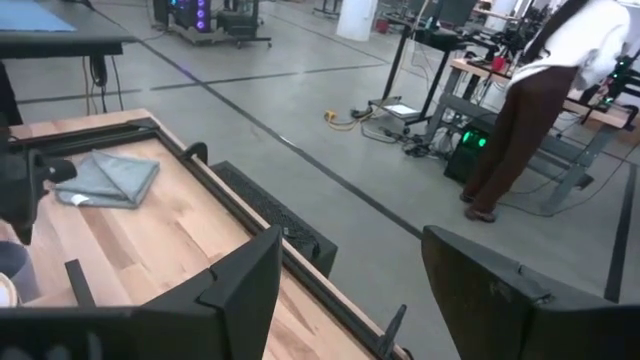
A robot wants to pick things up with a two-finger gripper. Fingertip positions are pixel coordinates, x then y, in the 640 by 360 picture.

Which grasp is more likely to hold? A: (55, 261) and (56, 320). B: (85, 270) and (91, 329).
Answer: B

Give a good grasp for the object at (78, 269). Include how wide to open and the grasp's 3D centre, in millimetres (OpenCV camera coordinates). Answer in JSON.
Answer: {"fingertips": [[64, 307], [104, 290]], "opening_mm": 33, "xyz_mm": [-232, 116, 317]}

